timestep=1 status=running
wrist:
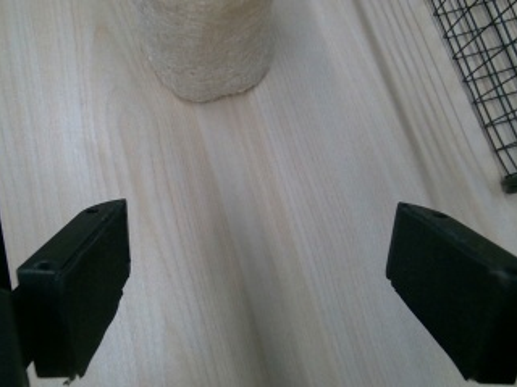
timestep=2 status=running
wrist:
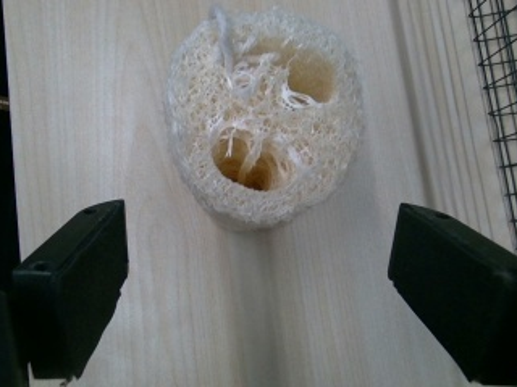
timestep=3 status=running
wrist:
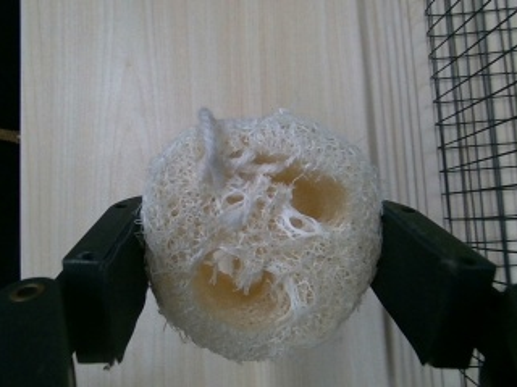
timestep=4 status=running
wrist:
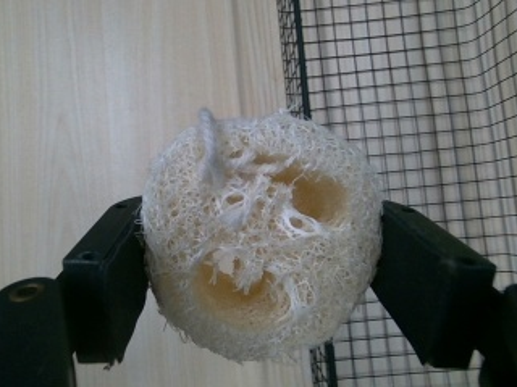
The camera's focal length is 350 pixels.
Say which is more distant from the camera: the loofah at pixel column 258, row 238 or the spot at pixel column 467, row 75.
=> spot at pixel column 467, row 75
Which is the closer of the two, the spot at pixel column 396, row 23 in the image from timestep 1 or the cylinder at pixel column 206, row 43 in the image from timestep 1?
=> cylinder at pixel column 206, row 43 in the image from timestep 1
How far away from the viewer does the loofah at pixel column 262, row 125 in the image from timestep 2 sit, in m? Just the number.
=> 0.101
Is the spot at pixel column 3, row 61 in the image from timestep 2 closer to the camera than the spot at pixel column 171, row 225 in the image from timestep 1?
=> nope
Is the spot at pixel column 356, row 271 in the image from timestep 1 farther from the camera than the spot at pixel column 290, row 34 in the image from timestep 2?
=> yep
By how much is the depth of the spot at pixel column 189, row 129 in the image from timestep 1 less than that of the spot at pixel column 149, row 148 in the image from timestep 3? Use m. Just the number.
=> 0.027
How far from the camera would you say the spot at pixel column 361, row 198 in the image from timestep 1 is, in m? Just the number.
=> 0.176
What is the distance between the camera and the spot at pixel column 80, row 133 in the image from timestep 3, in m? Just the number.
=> 0.202
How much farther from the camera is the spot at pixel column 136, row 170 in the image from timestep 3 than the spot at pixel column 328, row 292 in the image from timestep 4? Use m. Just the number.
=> 0.126
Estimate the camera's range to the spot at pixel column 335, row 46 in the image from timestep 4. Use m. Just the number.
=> 0.272
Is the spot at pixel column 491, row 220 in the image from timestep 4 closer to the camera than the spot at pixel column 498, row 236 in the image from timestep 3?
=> nope
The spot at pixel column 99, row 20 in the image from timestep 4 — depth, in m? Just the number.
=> 0.264
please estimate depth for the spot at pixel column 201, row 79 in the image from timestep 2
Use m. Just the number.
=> 0.096
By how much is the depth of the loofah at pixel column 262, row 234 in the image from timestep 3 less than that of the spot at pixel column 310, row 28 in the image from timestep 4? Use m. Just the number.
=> 0.200
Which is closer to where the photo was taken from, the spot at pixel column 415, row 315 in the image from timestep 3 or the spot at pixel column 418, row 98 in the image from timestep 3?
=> spot at pixel column 415, row 315 in the image from timestep 3
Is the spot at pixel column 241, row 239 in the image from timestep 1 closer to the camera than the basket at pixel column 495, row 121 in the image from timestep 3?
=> yep
